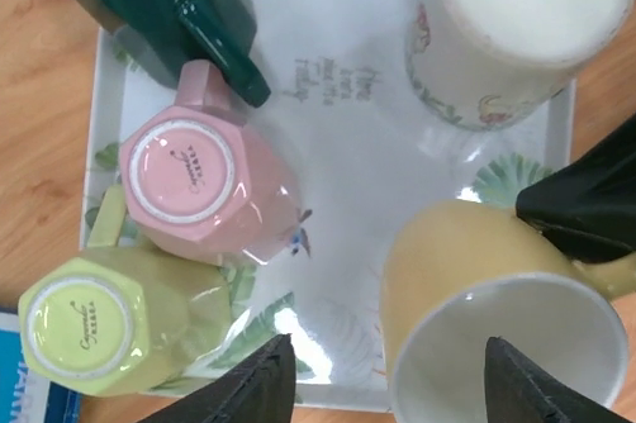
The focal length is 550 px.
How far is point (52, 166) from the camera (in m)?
0.358
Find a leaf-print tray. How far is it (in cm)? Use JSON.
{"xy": [381, 160], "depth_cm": 36.6}
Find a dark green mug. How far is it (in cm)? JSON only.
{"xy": [184, 10], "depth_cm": 27.5}
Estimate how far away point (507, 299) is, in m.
0.182
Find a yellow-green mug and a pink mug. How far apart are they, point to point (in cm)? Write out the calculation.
Yellow-green mug: at (124, 315), depth ≈ 24.7 cm
Pink mug: at (214, 207), depth ≈ 24.8 cm
Difference across the image ≈ 6.4 cm
Depth difference = 24.8 − 24.7 = 0.1 cm
Distance = √(difference across the image² + depth difference²) = √(6.4² + 0.1²) = 6.4 cm
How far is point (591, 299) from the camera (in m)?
0.174
